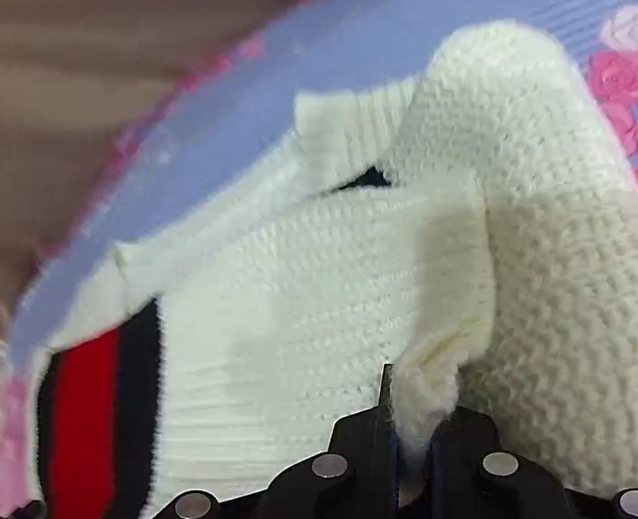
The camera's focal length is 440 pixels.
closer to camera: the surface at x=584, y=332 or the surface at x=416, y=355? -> The surface at x=584, y=332, I think.
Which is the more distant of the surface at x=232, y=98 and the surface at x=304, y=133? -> I'd go with the surface at x=232, y=98.
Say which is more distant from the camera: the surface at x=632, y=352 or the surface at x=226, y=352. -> The surface at x=226, y=352 is deeper.
